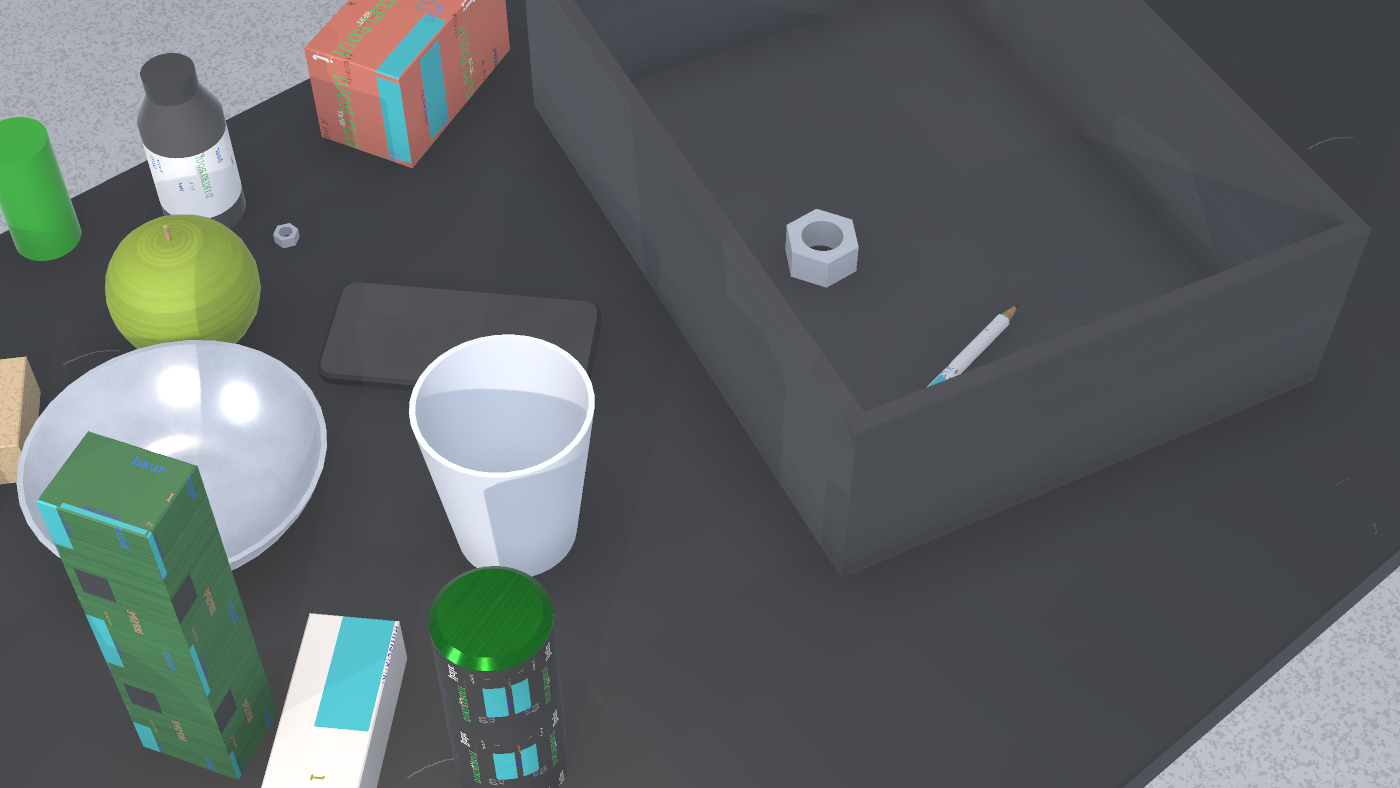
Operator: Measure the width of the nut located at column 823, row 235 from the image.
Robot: about 4.1 centimetres
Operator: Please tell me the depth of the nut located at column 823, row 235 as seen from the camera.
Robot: about 113.1 centimetres
